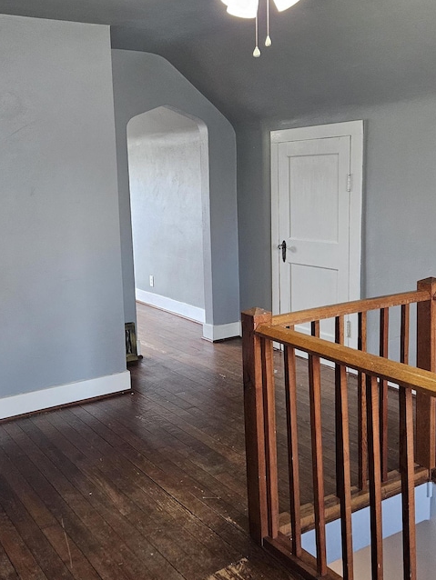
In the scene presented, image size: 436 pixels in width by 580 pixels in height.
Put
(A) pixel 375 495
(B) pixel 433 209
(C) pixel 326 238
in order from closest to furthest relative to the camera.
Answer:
1. (A) pixel 375 495
2. (B) pixel 433 209
3. (C) pixel 326 238

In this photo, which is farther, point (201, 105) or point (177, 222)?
point (177, 222)

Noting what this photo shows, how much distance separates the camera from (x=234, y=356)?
203 inches

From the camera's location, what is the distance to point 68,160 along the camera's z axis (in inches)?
153

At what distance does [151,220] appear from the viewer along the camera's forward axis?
717cm

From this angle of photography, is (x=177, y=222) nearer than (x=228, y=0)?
No

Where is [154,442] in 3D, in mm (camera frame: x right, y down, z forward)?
(-362, 866, 3496)

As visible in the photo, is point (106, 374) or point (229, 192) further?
point (229, 192)

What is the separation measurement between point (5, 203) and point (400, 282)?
257 cm

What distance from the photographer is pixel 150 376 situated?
4.70 m

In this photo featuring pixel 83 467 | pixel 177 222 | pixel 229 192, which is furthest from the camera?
pixel 177 222

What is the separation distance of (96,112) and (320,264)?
197cm

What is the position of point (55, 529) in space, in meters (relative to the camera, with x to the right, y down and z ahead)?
(-0.70, 1.03, 2.64)

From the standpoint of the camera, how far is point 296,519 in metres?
2.32

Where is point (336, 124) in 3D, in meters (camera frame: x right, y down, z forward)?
(0.84, -1.18, 4.38)

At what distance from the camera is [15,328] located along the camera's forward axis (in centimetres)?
383

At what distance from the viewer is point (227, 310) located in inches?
222

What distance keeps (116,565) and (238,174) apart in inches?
146

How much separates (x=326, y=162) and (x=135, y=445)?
2442mm

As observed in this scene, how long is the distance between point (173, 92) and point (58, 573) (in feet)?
12.2

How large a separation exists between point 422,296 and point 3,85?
105 inches

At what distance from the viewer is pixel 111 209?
4.11 m

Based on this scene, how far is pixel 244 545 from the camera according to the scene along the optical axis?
2489mm
